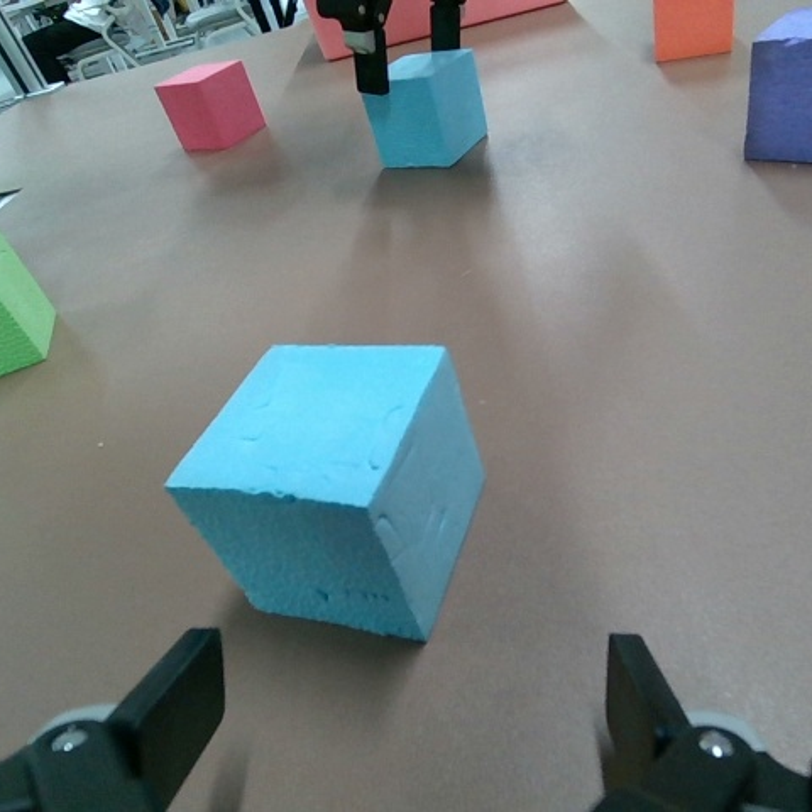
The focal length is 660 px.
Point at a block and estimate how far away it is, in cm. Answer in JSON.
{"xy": [330, 486], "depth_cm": 15.3}
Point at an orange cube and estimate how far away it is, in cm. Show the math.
Position in the image: (691, 26)
Edge pixels: (655, 31), (733, 31)
Size in pixels = 733 − 655 = 78 px
True size ≈ 6.0 cm
Depth = focal length × true size ÷ size in pixels = 660 × 6.0 ÷ 78 = 50.8 cm
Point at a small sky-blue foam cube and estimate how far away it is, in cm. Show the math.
Position in the image: (428, 122)
Edge pixels: (368, 121), (482, 101)
Size in pixels = √((482 − 368)² + (121 − 101)²) = 116 px
True size ≈ 8.2 cm
Depth = focal length × true size ÷ size in pixels = 660 × 8.2 ÷ 116 = 46.7 cm
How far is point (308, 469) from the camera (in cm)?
15.9
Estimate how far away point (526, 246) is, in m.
0.346
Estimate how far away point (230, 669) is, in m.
0.190
